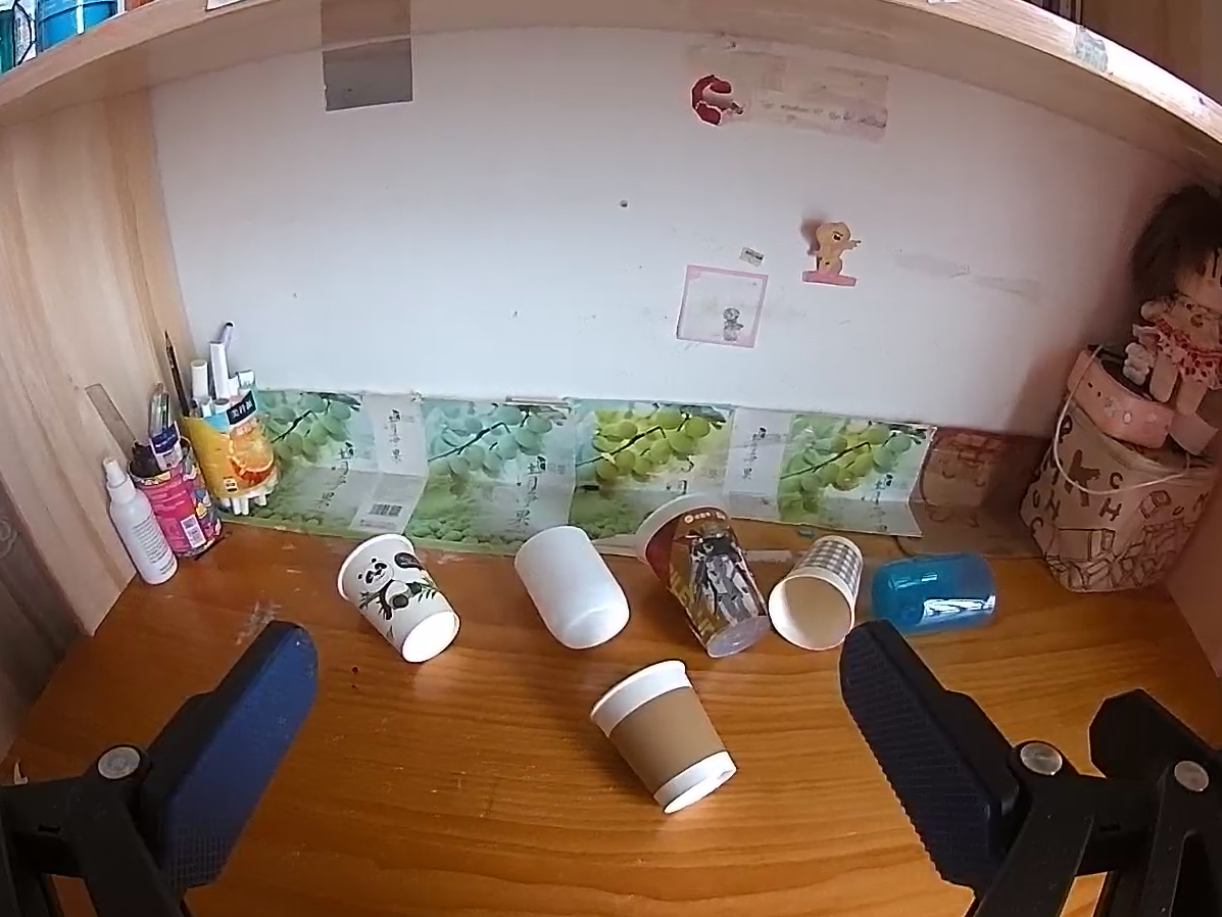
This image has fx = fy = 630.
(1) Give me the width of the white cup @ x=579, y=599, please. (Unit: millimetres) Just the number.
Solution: 63
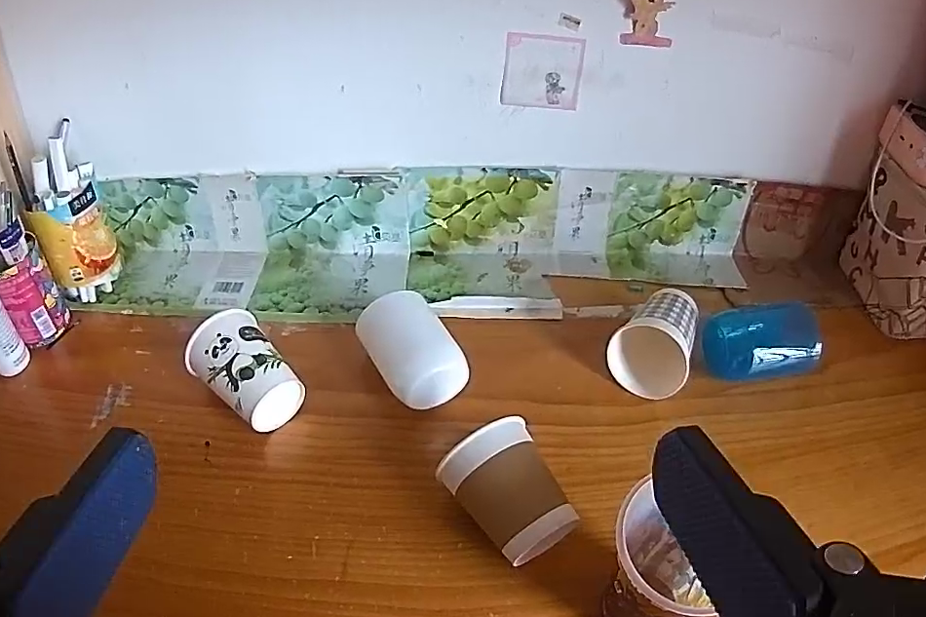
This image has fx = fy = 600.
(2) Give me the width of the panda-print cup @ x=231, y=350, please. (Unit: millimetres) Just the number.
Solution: 59
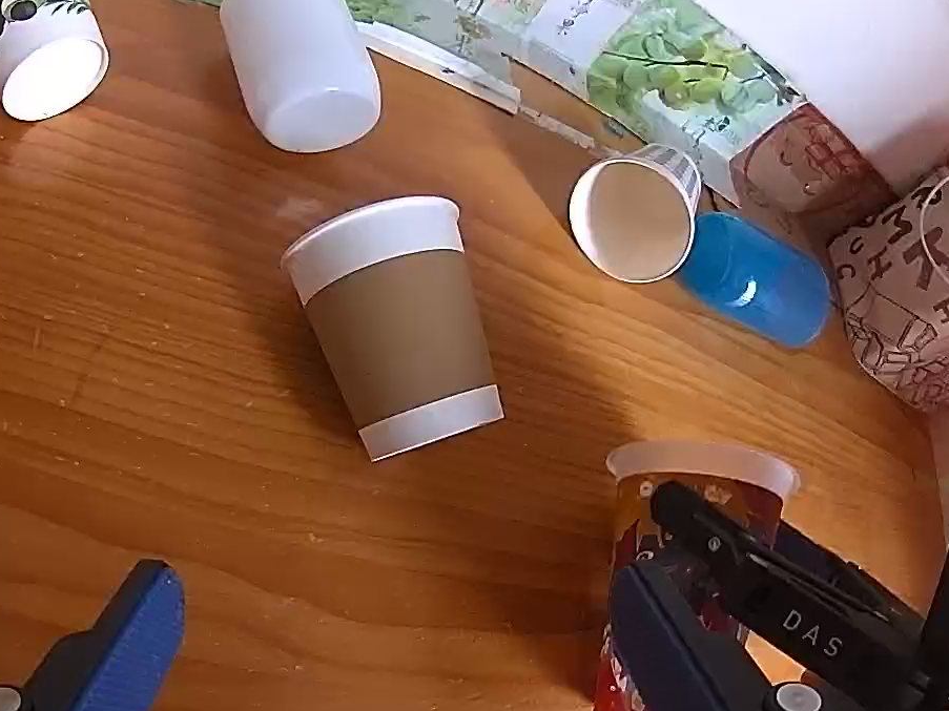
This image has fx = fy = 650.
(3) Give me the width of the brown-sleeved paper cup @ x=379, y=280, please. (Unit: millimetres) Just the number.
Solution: 58
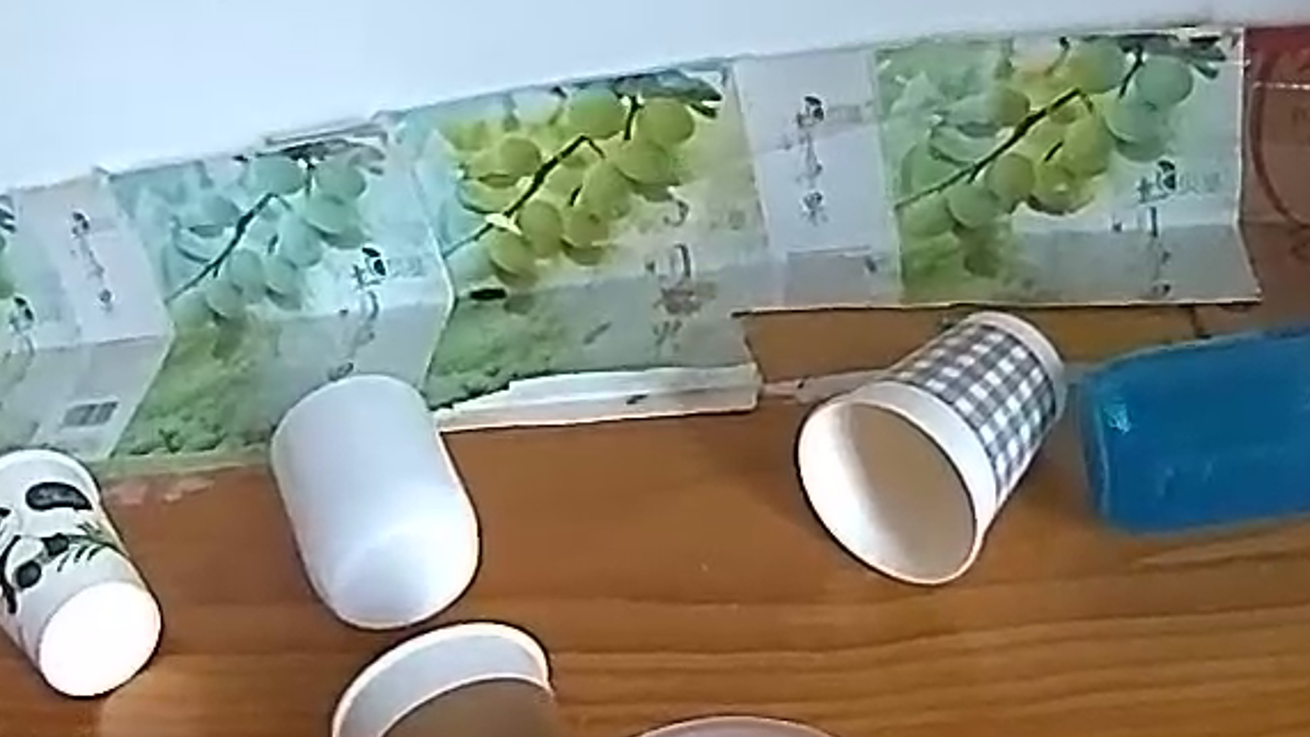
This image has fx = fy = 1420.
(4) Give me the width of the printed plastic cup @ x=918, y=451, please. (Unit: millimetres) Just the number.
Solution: 59
